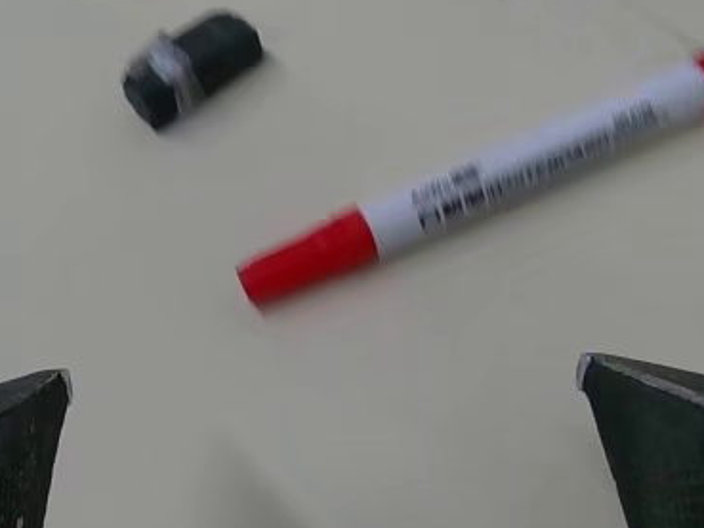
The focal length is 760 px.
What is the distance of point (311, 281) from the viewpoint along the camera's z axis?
180 millimetres

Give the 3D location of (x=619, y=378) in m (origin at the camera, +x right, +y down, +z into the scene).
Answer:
(0.033, 0.014, 0.096)

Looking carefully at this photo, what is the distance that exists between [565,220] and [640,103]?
3.3 centimetres

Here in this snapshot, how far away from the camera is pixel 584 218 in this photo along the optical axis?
198 millimetres

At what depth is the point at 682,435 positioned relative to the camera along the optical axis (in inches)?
3.25

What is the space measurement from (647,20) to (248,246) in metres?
0.138

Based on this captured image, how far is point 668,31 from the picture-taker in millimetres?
233

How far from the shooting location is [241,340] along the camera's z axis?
0.179m

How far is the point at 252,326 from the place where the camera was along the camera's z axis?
0.593ft

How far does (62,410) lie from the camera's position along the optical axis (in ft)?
0.313

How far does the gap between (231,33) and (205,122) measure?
2.6cm

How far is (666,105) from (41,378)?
16.6cm

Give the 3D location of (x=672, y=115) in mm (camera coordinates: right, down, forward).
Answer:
(79, -37, 199)

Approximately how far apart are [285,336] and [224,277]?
2.3 centimetres

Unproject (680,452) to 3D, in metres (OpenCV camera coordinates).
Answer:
(0.035, 0.020, 0.083)

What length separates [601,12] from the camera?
0.238 m

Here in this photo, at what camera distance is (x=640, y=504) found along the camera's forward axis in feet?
0.299
